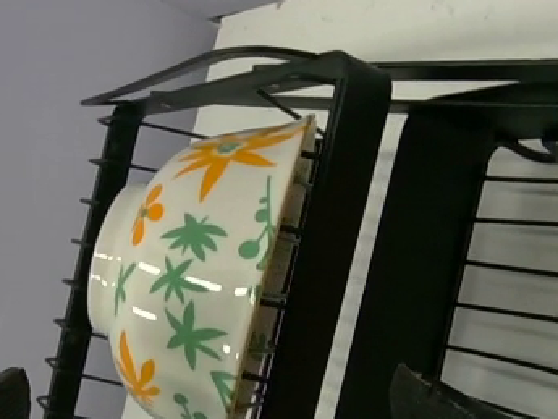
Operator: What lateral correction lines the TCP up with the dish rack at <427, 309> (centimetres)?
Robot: 8.5 centimetres right
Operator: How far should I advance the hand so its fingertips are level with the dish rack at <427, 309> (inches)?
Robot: Approx. 2.9 inches
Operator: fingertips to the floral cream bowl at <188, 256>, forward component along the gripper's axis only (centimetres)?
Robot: Approx. 3.3 centimetres
